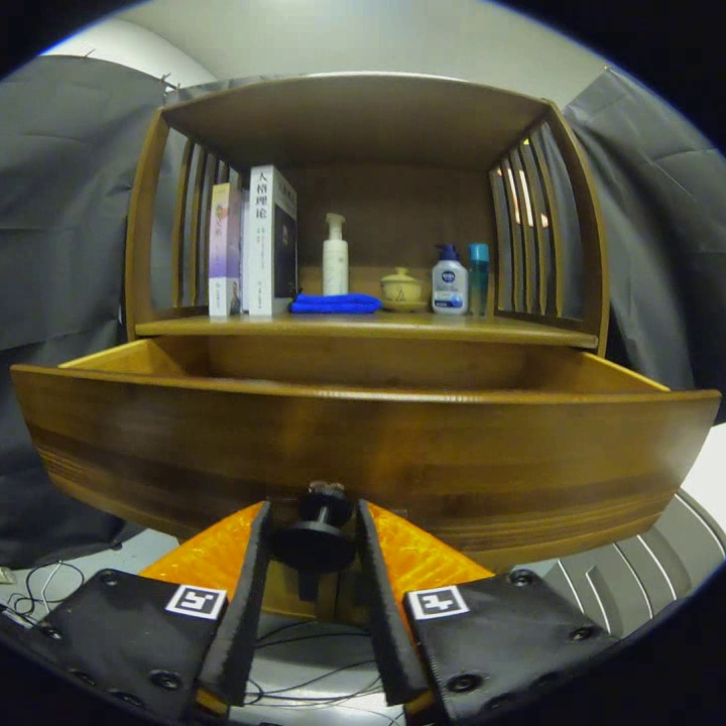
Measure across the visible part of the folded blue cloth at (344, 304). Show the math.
Actual span: about 13.8 cm
Opposite edges: (291, 304), (381, 304)
Span in the image = 381 - 291 = 90 px
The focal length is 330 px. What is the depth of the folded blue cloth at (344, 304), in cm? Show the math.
Depth = focal length * actual span / span in the image = 330 * 13.8 / 90 = 50.6 cm
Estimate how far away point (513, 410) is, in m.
0.130
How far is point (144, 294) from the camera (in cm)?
36.0
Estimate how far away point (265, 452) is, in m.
0.157
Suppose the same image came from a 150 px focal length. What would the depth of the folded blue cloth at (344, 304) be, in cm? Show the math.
Depth = focal length * actual span / span in the image = 150 * 13.8 / 90 = 23.0 cm
